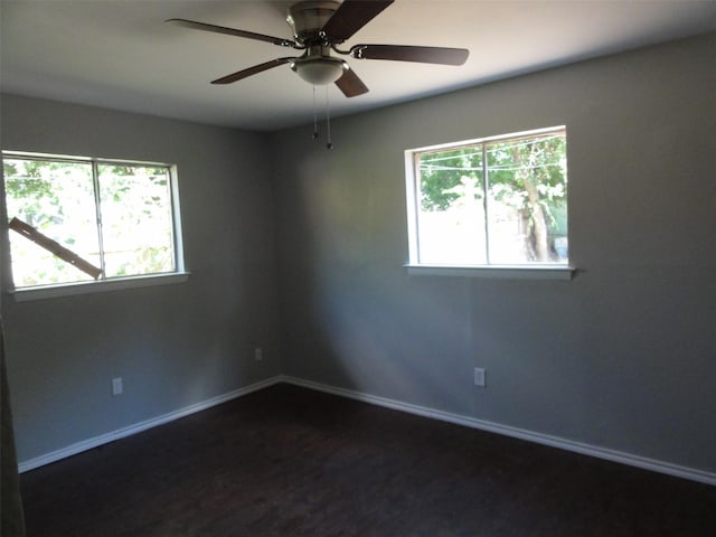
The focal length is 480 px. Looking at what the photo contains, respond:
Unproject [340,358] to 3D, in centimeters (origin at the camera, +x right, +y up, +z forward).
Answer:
(-15, -79, 423)

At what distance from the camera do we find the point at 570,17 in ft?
7.02

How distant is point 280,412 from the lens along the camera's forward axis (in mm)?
3895

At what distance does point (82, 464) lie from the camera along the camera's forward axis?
10.2 ft

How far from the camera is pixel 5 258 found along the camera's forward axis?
9.70 feet

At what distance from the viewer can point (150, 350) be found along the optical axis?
368cm

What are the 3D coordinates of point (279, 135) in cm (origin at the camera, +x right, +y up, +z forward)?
(-73, 123, 447)

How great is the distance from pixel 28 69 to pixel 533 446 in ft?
12.0

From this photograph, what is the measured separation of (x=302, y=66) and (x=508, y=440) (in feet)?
8.65

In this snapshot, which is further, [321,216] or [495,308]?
[321,216]

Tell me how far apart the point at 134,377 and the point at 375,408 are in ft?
6.08

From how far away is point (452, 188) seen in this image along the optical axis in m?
3.51

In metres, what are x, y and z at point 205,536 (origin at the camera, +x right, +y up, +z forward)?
(-0.74, -1.29, 2.33)

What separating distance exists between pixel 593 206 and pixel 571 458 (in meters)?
1.52

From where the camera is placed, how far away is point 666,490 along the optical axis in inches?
99.7

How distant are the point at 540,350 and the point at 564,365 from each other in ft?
0.53

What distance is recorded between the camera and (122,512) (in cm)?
255

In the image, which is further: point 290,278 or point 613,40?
point 290,278

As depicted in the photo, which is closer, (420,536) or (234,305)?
(420,536)

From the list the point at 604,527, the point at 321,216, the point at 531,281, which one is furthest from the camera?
the point at 321,216

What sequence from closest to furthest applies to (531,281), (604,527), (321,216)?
(604,527) < (531,281) < (321,216)

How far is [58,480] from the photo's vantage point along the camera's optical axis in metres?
2.91

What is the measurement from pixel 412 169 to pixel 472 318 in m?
1.21
